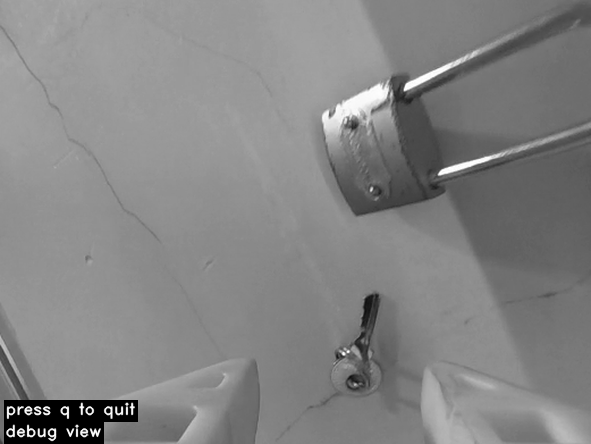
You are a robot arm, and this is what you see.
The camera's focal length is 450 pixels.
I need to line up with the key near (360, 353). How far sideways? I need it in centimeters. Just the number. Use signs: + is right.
0.6
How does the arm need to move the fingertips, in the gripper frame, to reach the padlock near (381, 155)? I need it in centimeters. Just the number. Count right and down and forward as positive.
0.9, -3.8, 3.3
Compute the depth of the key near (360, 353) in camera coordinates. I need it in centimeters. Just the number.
13.9
